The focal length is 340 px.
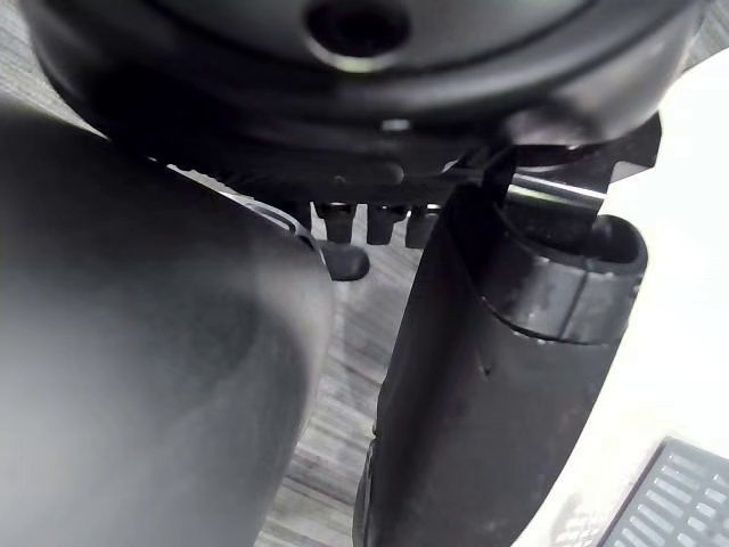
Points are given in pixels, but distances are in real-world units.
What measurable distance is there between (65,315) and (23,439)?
3.7 cm

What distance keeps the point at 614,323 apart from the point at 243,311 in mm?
63

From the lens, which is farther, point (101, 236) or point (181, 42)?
point (101, 236)

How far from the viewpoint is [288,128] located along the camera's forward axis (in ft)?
0.168

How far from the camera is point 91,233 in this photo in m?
0.072

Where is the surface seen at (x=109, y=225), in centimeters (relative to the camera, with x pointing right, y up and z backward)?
(-5.2, 1.3, -6.6)

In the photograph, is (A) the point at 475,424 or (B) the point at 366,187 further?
(B) the point at 366,187

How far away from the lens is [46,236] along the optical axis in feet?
0.223

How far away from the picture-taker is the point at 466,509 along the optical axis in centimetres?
6.1

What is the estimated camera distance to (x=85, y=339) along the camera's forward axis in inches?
2.85

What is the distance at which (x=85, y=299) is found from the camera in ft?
0.243

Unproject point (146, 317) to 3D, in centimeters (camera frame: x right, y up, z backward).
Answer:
(-5.7, -0.7, -8.4)

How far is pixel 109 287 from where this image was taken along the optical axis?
79mm

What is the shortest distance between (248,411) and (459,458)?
39mm

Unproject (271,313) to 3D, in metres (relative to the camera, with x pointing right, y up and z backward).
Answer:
(-0.024, -0.005, -0.076)

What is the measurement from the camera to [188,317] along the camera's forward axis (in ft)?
0.303

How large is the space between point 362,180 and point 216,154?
26mm

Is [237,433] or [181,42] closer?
[181,42]

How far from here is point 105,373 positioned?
7.3 centimetres
